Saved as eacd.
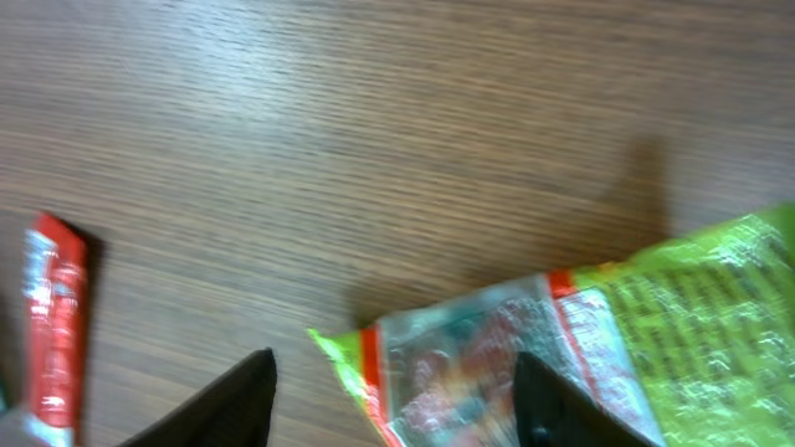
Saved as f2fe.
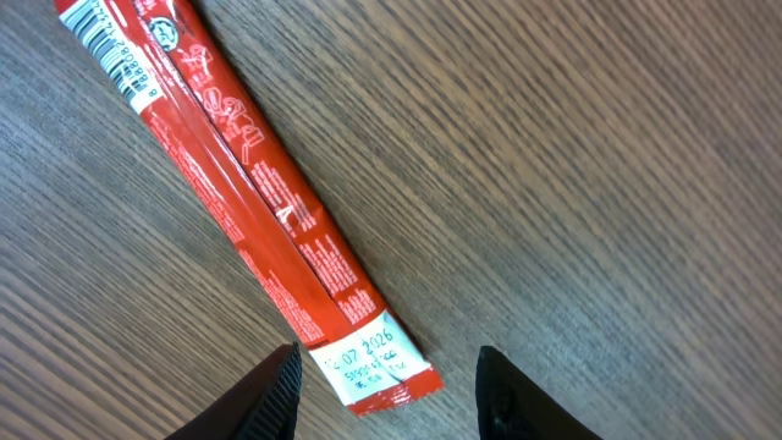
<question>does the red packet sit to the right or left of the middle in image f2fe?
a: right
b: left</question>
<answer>b</answer>
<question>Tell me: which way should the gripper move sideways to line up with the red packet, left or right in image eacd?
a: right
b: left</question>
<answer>b</answer>
